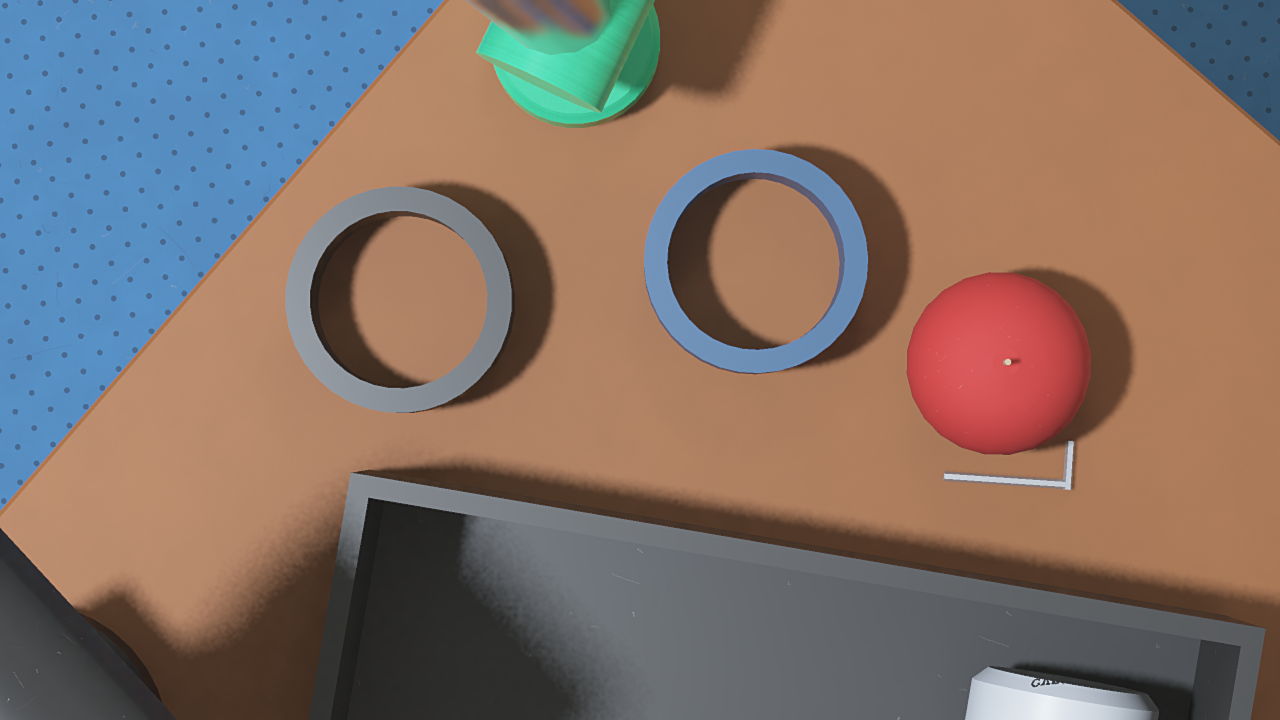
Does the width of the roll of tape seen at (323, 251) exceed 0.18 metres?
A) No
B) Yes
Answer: A) No
